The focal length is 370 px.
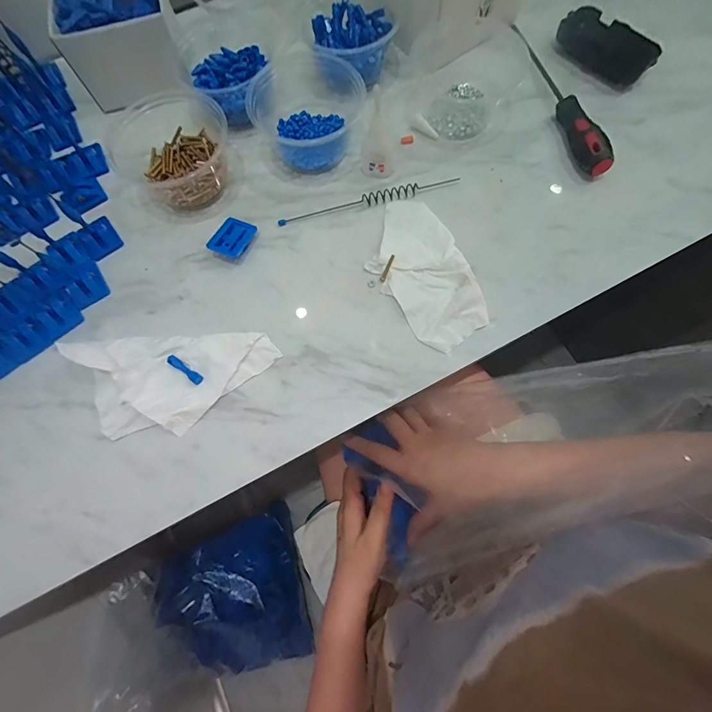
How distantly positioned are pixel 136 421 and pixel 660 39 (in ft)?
2.20

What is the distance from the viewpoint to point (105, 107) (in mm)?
435

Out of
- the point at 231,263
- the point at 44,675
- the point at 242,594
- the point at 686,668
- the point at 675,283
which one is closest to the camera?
the point at 686,668

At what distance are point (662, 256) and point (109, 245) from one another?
1.826 feet

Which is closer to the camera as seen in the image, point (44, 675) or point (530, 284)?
point (530, 284)

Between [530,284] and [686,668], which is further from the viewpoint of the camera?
[530,284]

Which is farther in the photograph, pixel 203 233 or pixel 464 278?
pixel 203 233

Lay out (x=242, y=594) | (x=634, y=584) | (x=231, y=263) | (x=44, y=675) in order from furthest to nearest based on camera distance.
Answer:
(x=242, y=594), (x=44, y=675), (x=231, y=263), (x=634, y=584)

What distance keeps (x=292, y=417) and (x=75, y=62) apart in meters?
0.44

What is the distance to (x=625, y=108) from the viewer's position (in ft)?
1.32

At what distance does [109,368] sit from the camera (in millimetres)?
326

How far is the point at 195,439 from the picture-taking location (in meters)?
0.33

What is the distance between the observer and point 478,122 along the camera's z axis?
1.347 ft

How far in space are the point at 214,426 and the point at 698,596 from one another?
1.129 feet

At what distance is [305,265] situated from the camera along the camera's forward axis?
0.38m

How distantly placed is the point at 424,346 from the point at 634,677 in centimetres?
24.4

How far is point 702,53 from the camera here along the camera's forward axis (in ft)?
1.30

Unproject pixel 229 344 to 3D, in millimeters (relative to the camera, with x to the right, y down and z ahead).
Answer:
(-117, -10, 343)

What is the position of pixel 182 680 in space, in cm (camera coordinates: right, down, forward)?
(-32.1, 60.0, 68.4)

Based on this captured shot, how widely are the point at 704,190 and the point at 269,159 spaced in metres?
0.46

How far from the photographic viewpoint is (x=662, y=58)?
40.2 cm

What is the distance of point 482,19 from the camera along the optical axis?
0.41 meters

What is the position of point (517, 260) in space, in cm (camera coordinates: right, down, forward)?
(16.0, -9.5, 36.5)
